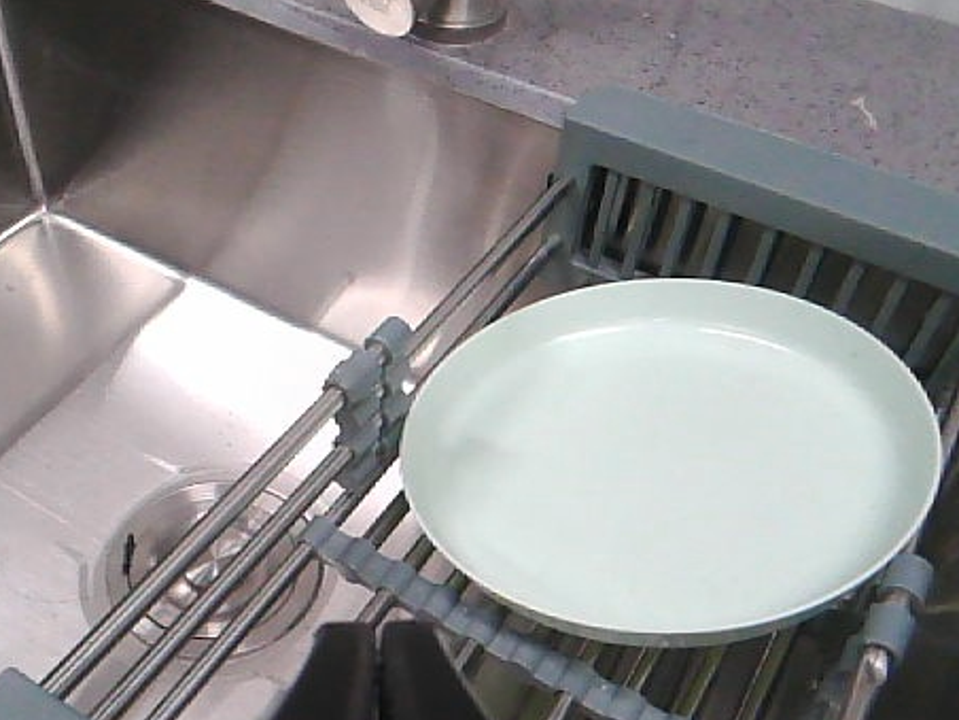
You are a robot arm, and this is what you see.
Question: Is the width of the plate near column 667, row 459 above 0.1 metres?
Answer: Yes.

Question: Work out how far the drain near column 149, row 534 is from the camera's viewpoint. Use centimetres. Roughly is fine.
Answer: About 56 centimetres.

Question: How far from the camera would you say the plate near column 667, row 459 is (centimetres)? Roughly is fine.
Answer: About 40 centimetres.

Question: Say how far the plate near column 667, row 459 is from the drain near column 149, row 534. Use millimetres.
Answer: About 290 millimetres.

